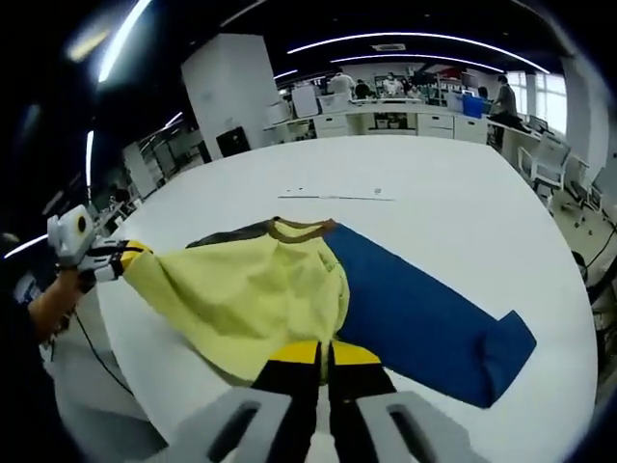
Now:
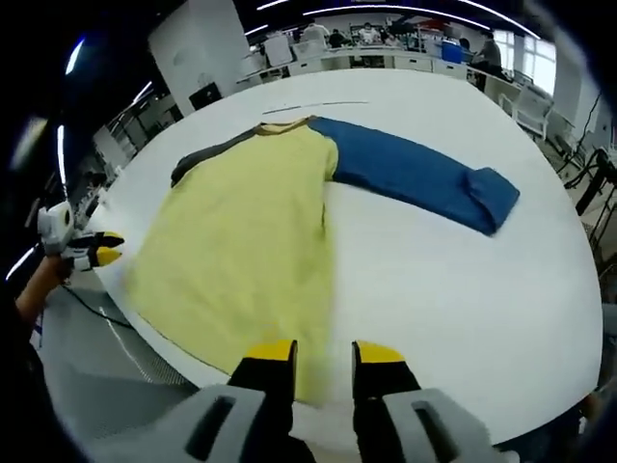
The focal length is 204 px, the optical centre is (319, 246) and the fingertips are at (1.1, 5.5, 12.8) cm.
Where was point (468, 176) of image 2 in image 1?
[486, 335]
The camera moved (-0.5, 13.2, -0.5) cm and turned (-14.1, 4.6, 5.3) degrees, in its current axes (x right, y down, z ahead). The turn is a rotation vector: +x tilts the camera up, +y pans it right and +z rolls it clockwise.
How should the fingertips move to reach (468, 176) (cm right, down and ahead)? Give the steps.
In image 1: (486, 335)
Lens distortion: too large to triangulate
Depth by eye ≈ 19.8 cm
Right of the camera ≈ 19.0 cm
Down from the camera ≈ -9.0 cm
Offset = (right, down, depth) - fingertips = (19.0, -9.0, 19.8) - (1.1, 5.5, 12.8) = (17.9, -14.5, 7.0) cm
Is that point where the fingertips would close? no
